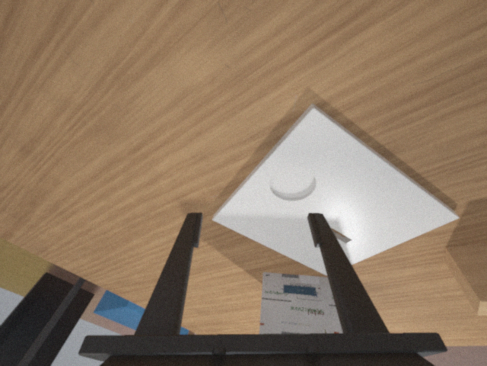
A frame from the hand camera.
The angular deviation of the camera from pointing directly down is 42 deg.
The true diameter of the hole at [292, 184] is 4.2 cm.
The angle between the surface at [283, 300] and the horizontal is 90 deg.
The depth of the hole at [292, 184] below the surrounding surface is 0.5 cm.
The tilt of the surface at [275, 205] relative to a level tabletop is 0 deg.
